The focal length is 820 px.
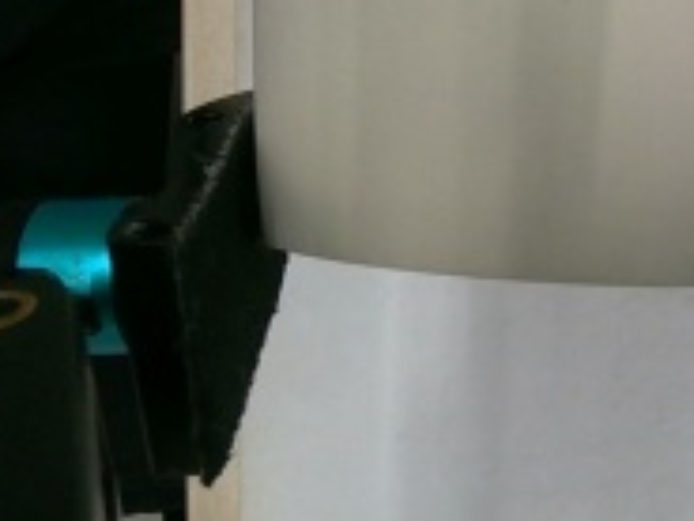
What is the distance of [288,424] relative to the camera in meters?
0.22

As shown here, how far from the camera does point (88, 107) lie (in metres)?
0.38

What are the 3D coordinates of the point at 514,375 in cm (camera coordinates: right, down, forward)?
(4.4, 3.0, 21.1)

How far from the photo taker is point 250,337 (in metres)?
0.08

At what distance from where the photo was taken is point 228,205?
7.5 cm

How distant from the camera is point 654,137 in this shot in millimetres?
59

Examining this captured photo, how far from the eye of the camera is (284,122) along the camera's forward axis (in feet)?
0.23

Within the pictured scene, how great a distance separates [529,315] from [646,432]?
43 mm

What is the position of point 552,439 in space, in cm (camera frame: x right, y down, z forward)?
(5.3, 4.6, 21.1)

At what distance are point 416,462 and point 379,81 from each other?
6.54 inches

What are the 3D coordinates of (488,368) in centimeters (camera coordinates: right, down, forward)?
(3.7, 2.8, 21.2)

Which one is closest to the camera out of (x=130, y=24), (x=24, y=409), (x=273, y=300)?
(x=24, y=409)

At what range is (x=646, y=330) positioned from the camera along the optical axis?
20.7 cm

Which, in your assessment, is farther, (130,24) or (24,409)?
(130,24)

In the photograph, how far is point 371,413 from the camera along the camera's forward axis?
215mm

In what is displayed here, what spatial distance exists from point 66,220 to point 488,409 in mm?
156

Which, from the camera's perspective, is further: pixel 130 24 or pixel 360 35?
pixel 130 24

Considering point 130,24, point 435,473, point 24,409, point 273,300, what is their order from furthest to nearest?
point 130,24, point 435,473, point 273,300, point 24,409

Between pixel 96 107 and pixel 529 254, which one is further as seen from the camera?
pixel 96 107

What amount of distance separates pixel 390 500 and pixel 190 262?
16.4cm

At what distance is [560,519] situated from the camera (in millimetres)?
211

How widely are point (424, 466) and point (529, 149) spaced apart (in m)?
0.17
